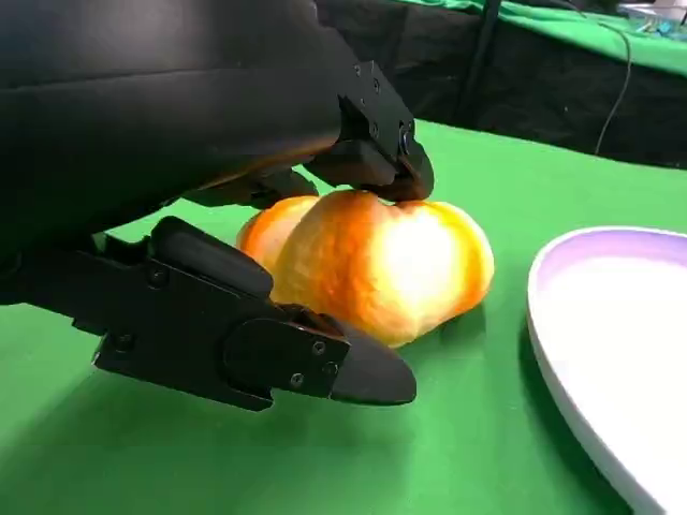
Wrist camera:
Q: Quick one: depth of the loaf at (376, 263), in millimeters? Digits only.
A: 125
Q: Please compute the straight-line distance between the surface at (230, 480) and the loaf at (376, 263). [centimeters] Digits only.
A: 7.5
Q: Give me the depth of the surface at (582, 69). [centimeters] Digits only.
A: 66.5
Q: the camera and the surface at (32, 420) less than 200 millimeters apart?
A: yes
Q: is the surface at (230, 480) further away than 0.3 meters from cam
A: no
